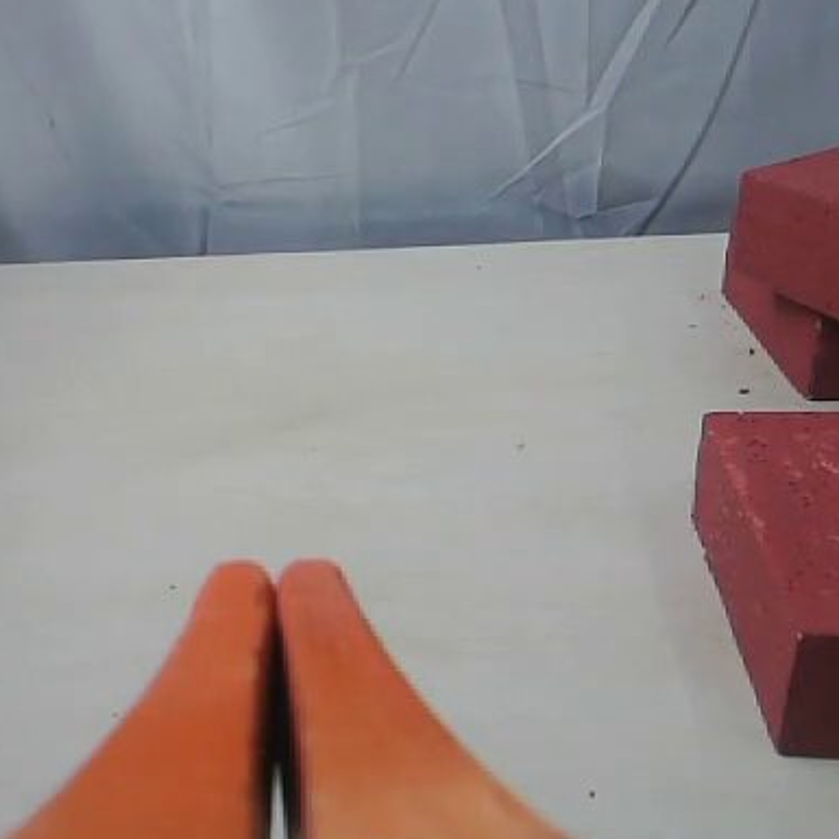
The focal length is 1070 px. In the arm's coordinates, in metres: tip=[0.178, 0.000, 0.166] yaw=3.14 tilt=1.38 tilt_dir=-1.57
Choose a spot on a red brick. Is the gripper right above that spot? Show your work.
Red brick: pixel (829, 513)
Where the gripper would land: below the image
Offset right in the image ≈ 0.175 m
Offset up in the image ≈ 0.183 m
Image right, in the arm's axes = (cos(yaw), sin(yaw)) = (cos(3.14), sin(3.14)) = (-1.000, 0.002)
Image up, in the arm's axes = (-sin(yaw), cos(yaw)) = (-0.002, -1.000)
Move = offset right · image right + offset up · image up = 0.175 · (-1.000, 0.002) + 0.183 · (-0.002, -1.000) = (-0.175, -0.183) m
New position = tip + move = (0.178, 0.000) + (-0.175, -0.183) = (0.003, -0.183) m
Length of the move = √((-0.175)² + (-0.183)²) = 0.253 m
Lined up (within 0.02 m)? 0.253 ≥ 0.02, so no
